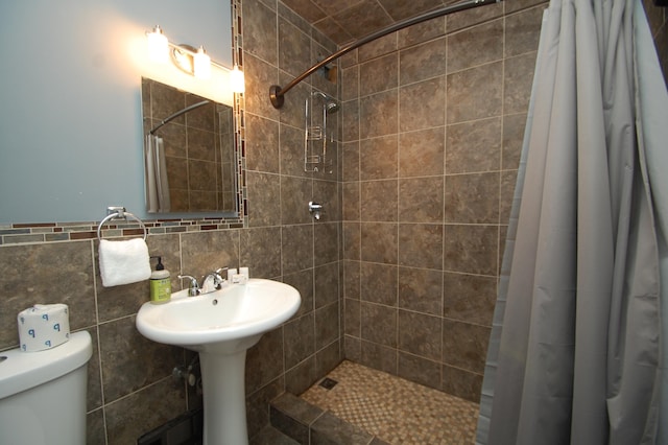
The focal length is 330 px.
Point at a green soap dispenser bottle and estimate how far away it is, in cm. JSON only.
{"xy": [160, 284], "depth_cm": 115.9}
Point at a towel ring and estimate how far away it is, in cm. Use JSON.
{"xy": [119, 216], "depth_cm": 110.7}
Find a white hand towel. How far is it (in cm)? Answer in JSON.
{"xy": [123, 261], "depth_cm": 104.4}
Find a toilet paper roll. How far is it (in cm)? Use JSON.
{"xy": [43, 327], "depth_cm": 91.3}
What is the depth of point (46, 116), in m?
0.991
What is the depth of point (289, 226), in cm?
176.6
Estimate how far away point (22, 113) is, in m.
0.952
